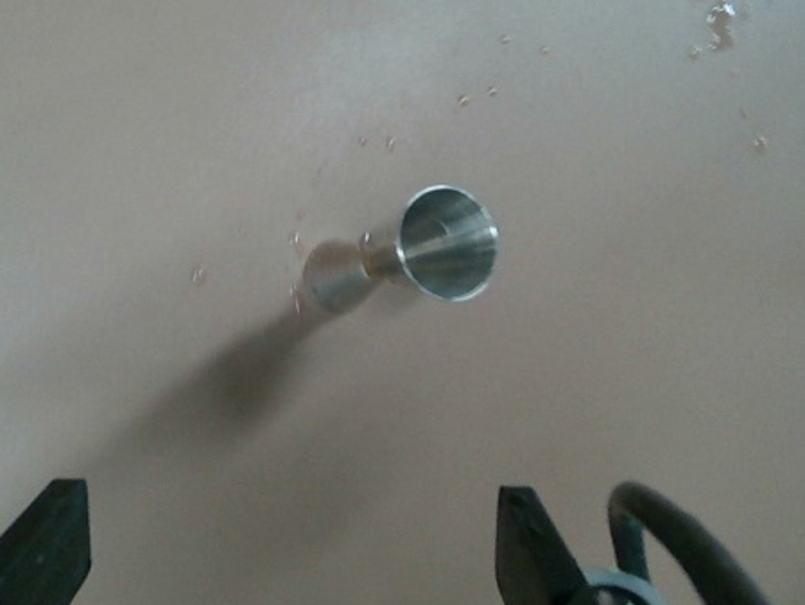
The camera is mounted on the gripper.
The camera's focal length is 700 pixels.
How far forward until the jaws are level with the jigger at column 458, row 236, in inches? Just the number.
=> 5.8
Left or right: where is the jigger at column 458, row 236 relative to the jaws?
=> right
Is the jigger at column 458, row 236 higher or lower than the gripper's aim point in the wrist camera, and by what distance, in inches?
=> up: 2.3
